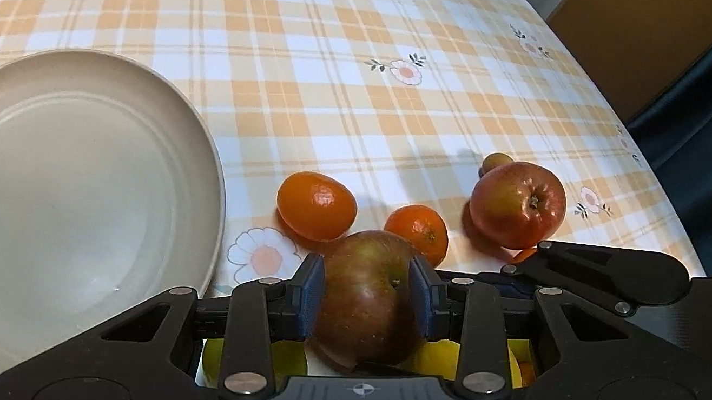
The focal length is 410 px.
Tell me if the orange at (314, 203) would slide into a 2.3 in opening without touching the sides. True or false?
True
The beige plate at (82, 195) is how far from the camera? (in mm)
179
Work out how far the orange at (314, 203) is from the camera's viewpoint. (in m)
0.21
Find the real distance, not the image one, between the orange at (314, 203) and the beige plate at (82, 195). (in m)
0.13
